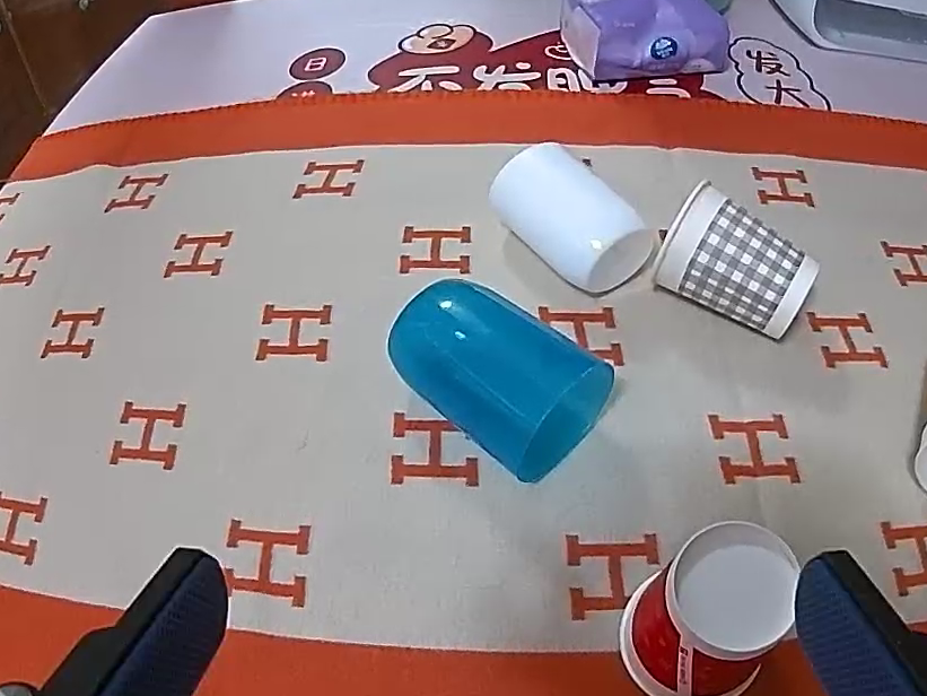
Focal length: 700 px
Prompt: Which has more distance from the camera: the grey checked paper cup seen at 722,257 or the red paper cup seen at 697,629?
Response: It's the grey checked paper cup.

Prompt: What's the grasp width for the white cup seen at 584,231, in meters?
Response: Probably around 0.058m.

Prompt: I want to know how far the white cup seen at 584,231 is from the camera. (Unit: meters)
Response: About 0.387m.

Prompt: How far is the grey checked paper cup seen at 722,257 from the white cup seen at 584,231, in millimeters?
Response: 79mm or so.

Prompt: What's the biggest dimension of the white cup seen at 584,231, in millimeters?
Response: I make the white cup seen at 584,231 about 102mm.

